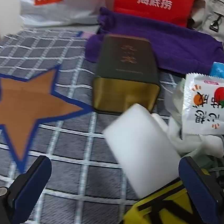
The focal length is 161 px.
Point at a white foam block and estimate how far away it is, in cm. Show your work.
Location: (141, 148)
Edge pixels: (118, 163), (167, 134)
Size in the image = √((167 − 118)² + (163 − 134)²) = 57 px
True size ≈ 5.6 cm
Distance from the camera = focal length × true size ÷ size in the image = 161 × 5.6 ÷ 57 = 15.8 cm
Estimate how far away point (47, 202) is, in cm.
13.6
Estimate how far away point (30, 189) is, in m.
0.074
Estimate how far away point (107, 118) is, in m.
0.212
